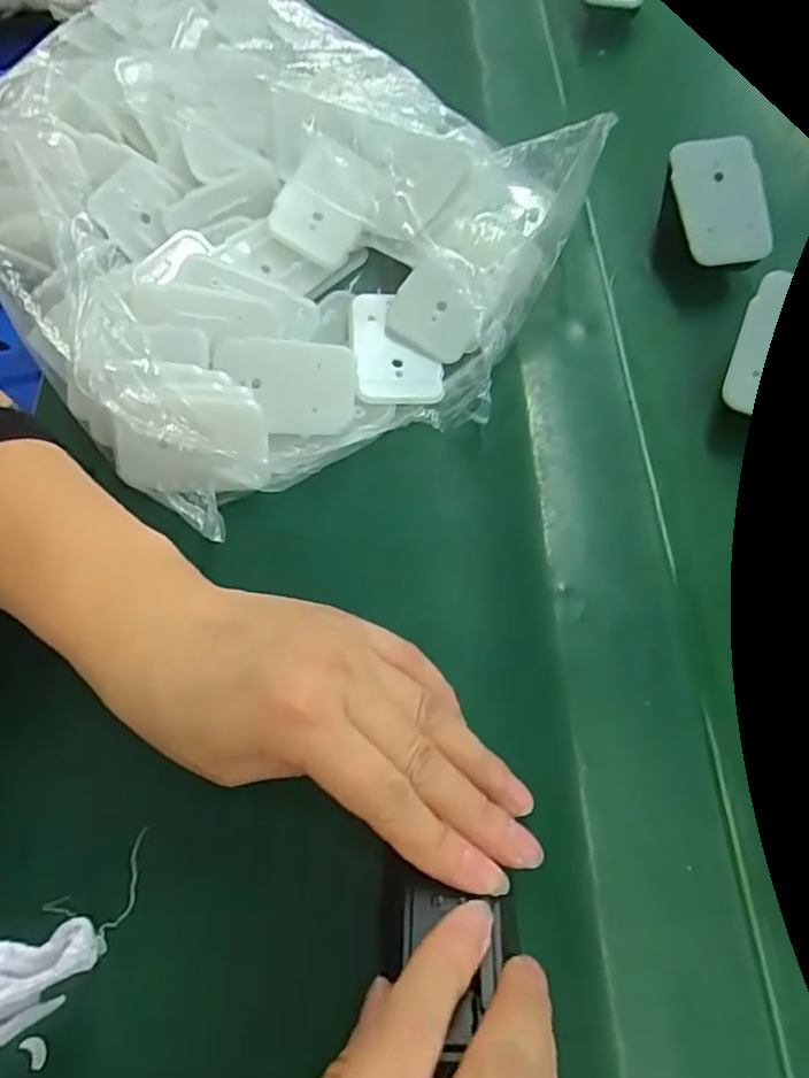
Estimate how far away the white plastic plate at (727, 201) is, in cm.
32.2
